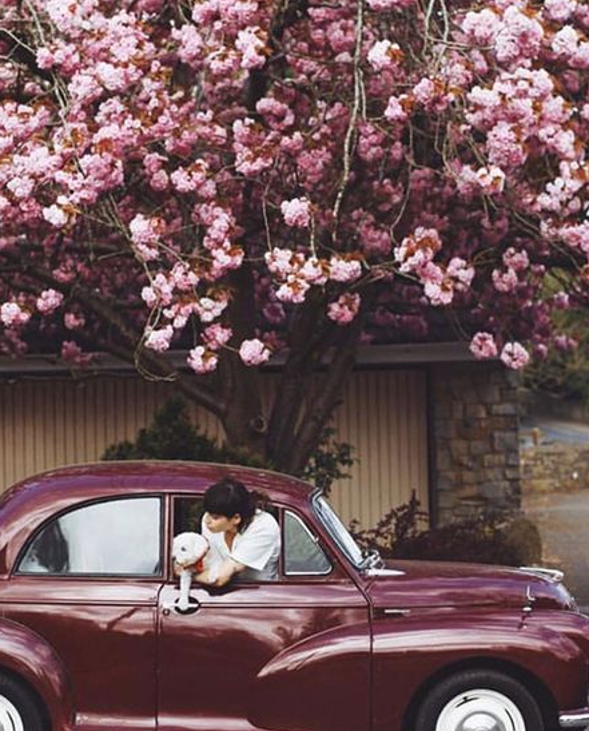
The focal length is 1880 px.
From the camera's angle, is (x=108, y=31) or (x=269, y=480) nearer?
(x=269, y=480)

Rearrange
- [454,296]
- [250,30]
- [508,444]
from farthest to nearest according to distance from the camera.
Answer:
1. [508,444]
2. [454,296]
3. [250,30]

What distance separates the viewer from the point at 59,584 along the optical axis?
10.1 m

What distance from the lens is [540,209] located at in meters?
13.8

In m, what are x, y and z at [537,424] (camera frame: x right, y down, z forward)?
(6.95, 1.68, 54.16)

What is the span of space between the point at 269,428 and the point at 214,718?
6208mm

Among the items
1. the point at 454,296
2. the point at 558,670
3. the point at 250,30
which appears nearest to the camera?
the point at 558,670

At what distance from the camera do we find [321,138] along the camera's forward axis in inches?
570

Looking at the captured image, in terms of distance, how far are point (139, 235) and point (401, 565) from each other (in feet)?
12.2

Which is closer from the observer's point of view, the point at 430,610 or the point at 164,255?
the point at 430,610

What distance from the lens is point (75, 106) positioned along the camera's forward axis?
13.3 meters

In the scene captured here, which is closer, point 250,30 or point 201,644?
point 201,644

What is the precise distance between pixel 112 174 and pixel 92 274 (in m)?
3.61

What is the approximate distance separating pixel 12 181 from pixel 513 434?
873 cm

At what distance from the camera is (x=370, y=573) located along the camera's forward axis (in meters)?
10.2

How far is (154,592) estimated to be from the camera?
1002 cm

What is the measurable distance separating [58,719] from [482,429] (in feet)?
34.9

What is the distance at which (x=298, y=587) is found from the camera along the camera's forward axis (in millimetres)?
10049

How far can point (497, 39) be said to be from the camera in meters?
12.9

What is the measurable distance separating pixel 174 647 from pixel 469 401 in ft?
34.1

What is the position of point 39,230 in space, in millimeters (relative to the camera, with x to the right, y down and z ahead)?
(-2036, -1076, 14903)

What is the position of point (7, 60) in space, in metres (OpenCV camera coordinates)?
(-2.30, -2.44, 14.91)

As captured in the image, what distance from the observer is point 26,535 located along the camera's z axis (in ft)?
33.3
